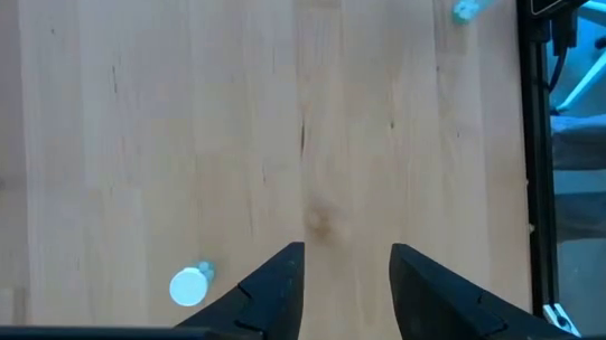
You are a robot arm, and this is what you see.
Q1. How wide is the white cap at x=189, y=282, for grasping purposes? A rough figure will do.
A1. 3 cm

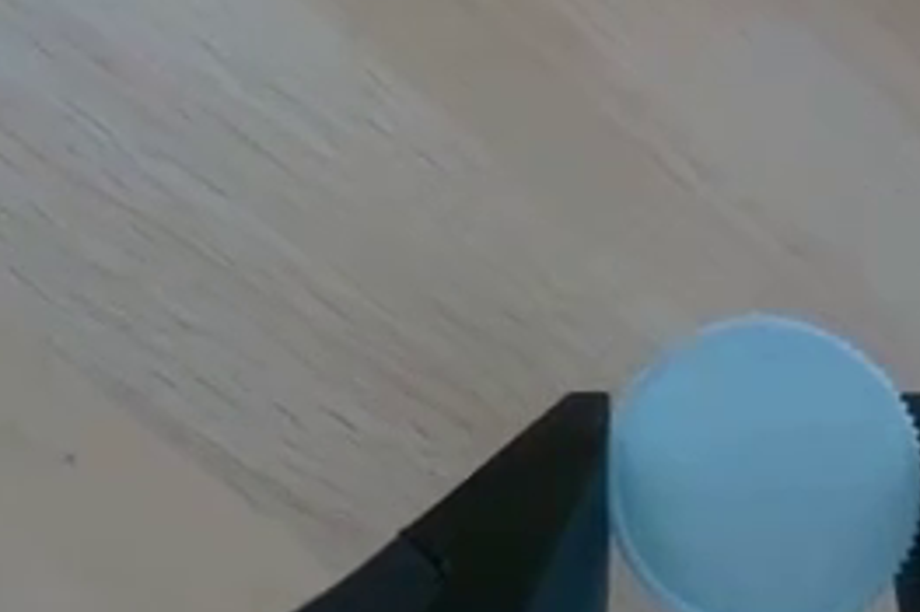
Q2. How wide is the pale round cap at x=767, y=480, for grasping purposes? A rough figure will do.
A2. 3 cm

